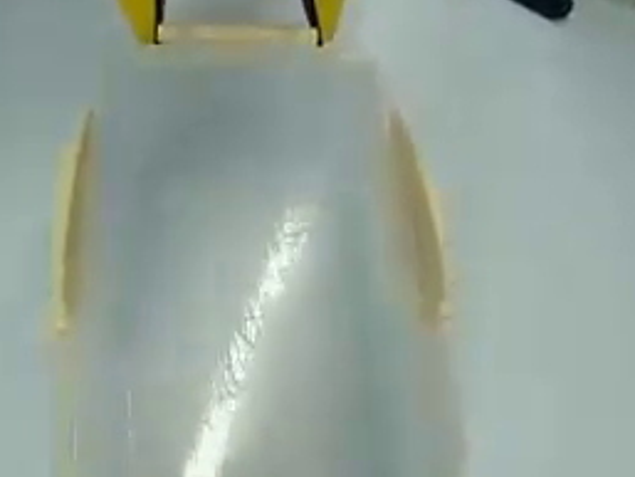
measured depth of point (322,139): 205 millimeters
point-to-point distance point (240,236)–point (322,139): 52 millimeters
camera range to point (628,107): 359 millimeters
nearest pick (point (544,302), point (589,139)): Point (544,302)
